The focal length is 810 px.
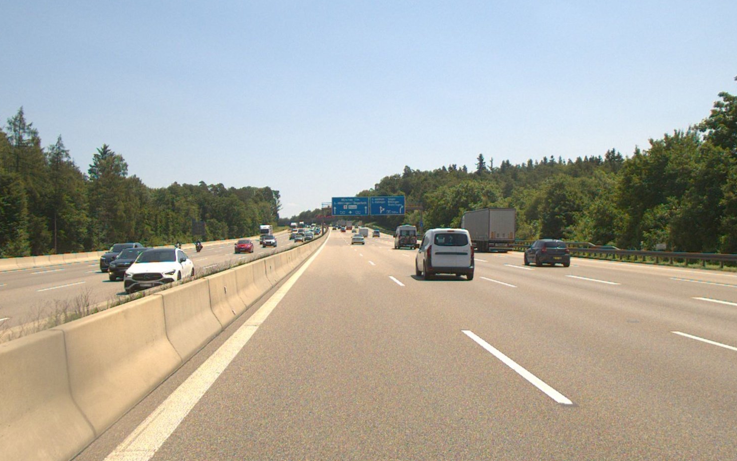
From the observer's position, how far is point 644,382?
8830 millimetres

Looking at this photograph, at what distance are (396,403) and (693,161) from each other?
53911mm

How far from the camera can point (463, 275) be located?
94.6ft

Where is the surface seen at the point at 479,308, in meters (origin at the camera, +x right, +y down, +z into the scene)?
(2.40, 1.61, 17.61)

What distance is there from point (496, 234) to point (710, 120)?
2288 centimetres

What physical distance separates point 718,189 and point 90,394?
53.0 m

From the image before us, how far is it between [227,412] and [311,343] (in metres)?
4.59

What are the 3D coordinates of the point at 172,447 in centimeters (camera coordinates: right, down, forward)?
(-142, 149, 581)

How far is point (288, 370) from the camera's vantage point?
30.3 feet

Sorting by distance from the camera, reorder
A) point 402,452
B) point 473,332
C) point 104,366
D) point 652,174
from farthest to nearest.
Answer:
point 652,174
point 473,332
point 104,366
point 402,452

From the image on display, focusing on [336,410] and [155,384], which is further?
[155,384]

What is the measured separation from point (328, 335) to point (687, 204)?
47601mm

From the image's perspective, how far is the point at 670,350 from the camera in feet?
37.4

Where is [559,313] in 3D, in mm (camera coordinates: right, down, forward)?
(3945, 1634, 16797)

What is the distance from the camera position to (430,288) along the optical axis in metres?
24.8

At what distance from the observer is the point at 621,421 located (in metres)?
6.94

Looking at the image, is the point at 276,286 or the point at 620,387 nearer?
the point at 620,387

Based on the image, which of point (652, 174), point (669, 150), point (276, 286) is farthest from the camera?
point (652, 174)

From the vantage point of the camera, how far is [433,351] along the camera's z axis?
1093 centimetres

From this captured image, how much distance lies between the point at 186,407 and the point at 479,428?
262 centimetres

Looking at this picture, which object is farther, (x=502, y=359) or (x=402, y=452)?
(x=502, y=359)

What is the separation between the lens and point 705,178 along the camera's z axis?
5398cm

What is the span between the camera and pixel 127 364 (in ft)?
24.5
